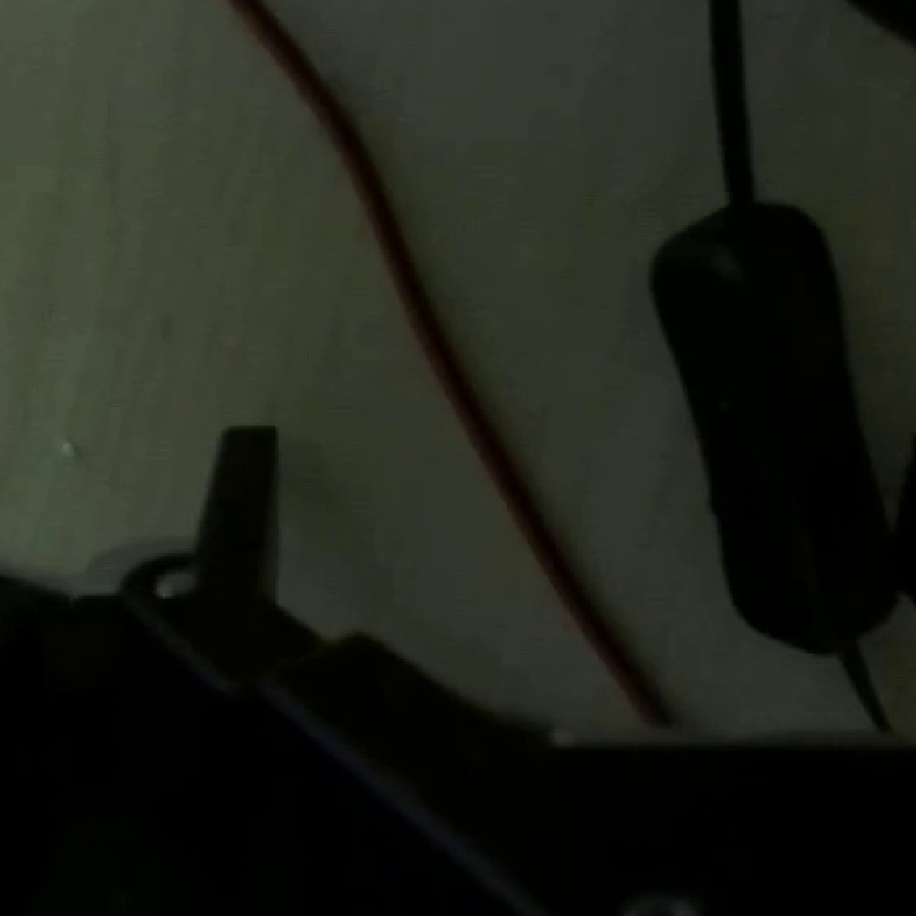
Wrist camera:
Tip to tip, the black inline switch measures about 0.060 meters.
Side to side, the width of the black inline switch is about 0.020 meters.
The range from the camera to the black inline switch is 0.147 meters.
